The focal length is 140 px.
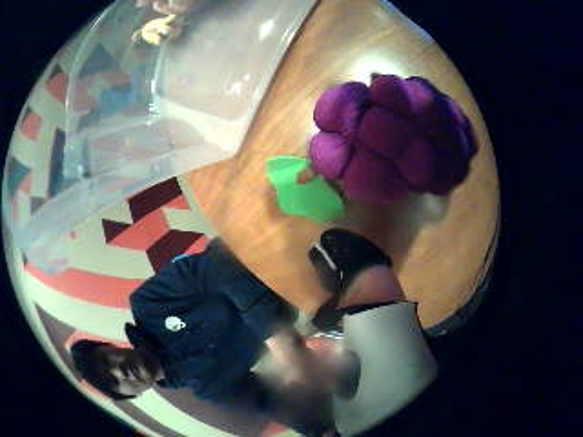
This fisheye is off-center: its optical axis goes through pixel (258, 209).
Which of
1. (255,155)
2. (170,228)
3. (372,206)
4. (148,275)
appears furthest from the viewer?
(170,228)

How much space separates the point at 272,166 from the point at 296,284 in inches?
6.29

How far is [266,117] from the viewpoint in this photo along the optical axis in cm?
11.2

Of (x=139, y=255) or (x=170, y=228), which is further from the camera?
(x=170, y=228)

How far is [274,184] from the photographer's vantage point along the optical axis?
13.3cm

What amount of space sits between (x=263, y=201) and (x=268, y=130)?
0.07 metres

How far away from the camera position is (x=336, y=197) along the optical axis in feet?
0.35

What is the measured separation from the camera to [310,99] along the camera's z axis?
0.09 meters

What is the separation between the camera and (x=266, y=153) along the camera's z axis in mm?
128

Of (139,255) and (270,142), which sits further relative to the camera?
(139,255)

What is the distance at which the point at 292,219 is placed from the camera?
14.2cm

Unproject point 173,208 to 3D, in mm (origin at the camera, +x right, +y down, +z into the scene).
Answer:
(-786, -3, 1195)

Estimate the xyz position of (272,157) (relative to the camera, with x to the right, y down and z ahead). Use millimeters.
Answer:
(13, -47, 125)

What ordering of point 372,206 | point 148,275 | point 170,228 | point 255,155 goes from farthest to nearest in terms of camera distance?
point 170,228, point 148,275, point 255,155, point 372,206

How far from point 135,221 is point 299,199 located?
4.301 ft

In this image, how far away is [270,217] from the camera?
0.509ft

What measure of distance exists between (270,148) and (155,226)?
1.25m

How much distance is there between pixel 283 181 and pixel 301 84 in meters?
0.09

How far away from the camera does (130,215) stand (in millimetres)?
906

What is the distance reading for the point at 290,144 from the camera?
11.3 centimetres

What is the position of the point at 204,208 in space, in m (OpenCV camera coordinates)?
(-0.083, -0.001, 0.212)

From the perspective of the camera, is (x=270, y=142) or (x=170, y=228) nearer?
(x=270, y=142)

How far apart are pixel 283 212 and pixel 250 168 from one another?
5.7 centimetres
